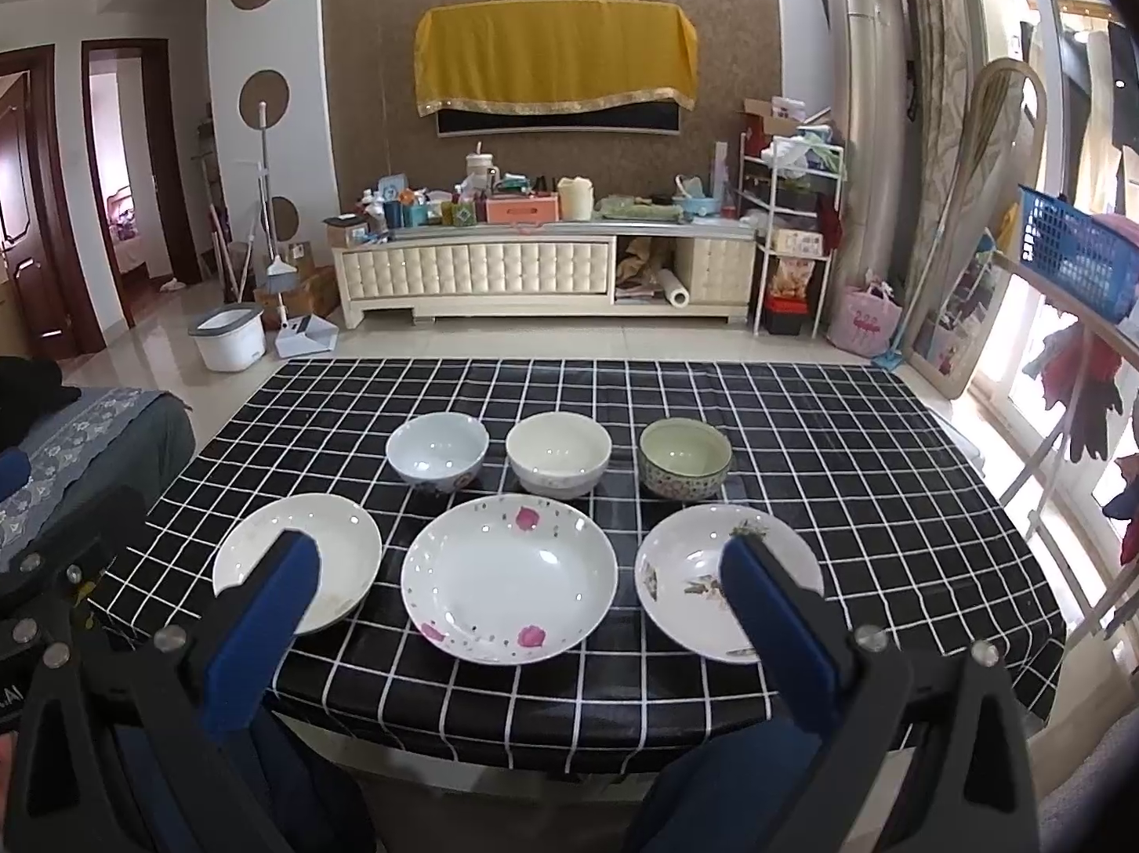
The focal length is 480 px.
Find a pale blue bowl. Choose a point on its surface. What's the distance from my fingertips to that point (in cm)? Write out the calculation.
Where the fingertips would meet: at (524, 528), depth ~ 12.9 cm
Pale blue bowl: at (437, 450), depth ~ 55.1 cm
Ahead = object depth - fingertip depth = 55.1 - 12.9 = 42.2 cm
Right of the fingertips ~ -9.8 cm
Down from the fingertips ~ 2.7 cm
Straight-line distance = sqrt(ahead**2 + right**2 + down**2) = sqrt(42.2**2 + (-9.8)**2 + 2.7**2) = 43.4 cm
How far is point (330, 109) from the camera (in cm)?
183.6
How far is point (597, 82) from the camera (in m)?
1.651
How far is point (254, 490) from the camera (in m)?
0.531
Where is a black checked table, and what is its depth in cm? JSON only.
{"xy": [792, 405], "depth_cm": 64.0}
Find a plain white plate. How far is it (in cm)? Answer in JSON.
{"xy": [346, 557], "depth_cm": 43.4}
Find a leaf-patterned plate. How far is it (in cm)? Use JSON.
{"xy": [698, 585], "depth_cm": 39.4}
